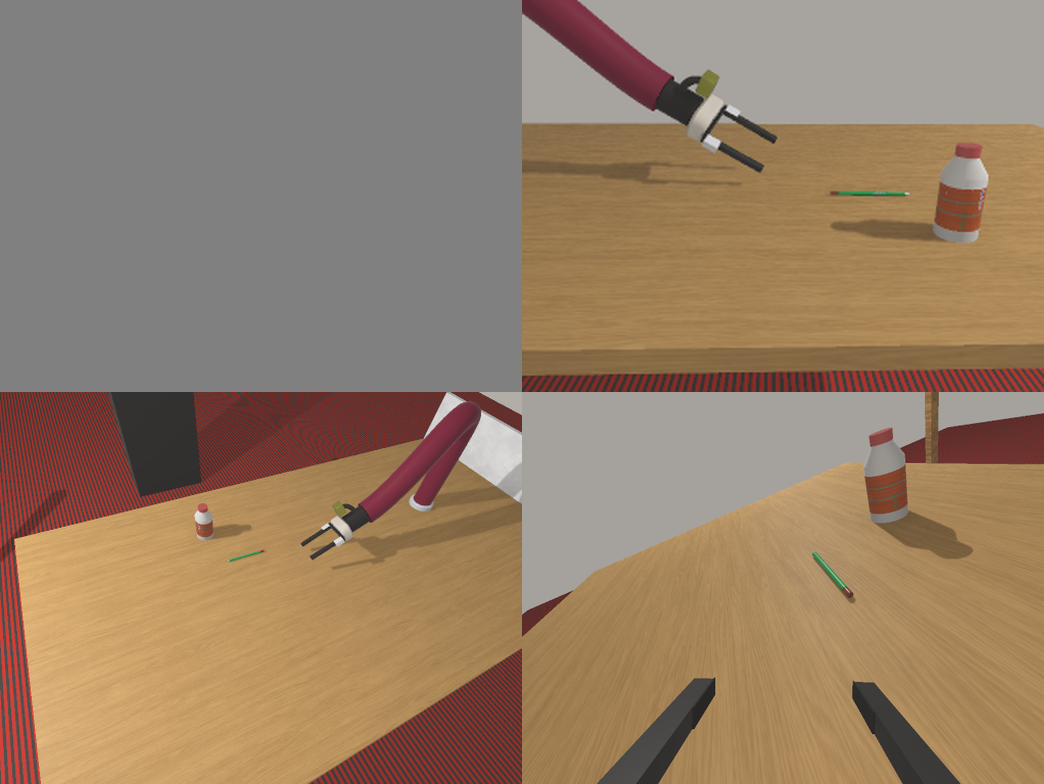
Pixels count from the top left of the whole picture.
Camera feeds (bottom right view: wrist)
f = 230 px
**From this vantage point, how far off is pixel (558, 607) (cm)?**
Looks like 61.3 centimetres.

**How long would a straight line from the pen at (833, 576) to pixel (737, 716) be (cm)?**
Looks like 17.9 centimetres.

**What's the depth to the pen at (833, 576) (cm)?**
The camera is 28.1 centimetres from the pen at (833, 576).

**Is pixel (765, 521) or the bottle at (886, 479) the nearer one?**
The bottle at (886, 479) is closest.

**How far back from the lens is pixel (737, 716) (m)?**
Pixel (737, 716) sits about 0.184 metres away.

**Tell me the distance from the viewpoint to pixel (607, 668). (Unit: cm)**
Approximately 30.2 centimetres.

